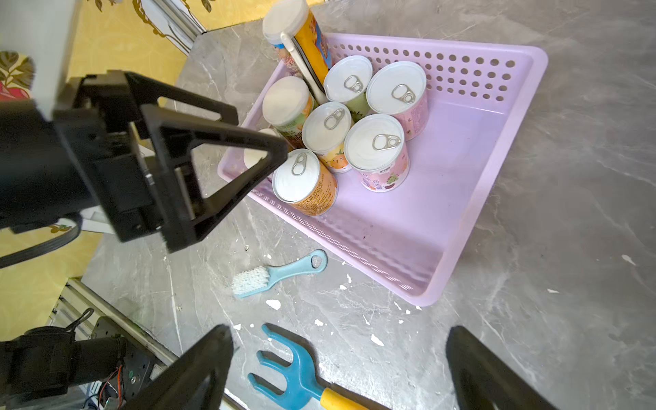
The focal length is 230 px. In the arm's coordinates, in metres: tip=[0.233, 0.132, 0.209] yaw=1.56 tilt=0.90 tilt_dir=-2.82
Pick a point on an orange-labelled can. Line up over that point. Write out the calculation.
Orange-labelled can: pixel (305, 181)
Where the gripper would land: (401, 316)
Gap right in the picture ≈ -0.101 m
Gap up in the picture ≈ 0.154 m
Picture right, in the arm's axes = (cos(yaw), sin(yaw)) = (cos(1.56), sin(1.56)) = (0.011, 1.000)
Picture up, in the arm's axes = (-sin(yaw), cos(yaw)) = (-1.000, 0.011)
Move = gap right × picture right + gap up × picture up = -0.101 × (0.011, 1.000) + 0.154 × (-1.000, 0.011) = (-0.155, -0.099) m
New position = tip + move = (0.233, 0.132) + (-0.155, -0.099) = (0.078, 0.033) m
Distance to move = √((-0.155)² + (-0.099)²) = 0.184 m
Lined up to begin with (within 0.02 m)? 0.184 ≥ 0.02, so no
